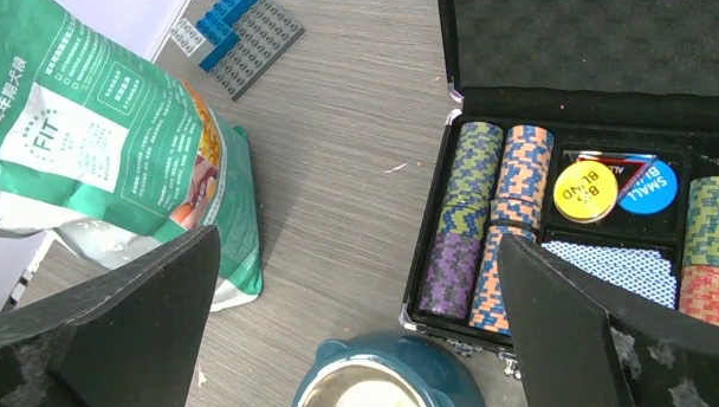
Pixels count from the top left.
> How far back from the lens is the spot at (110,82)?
354 millimetres.
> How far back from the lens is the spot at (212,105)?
659 millimetres.
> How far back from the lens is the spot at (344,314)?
494 millimetres.
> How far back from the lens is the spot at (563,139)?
440 millimetres.
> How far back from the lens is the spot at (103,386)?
88 millimetres.
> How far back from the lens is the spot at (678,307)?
371 millimetres.
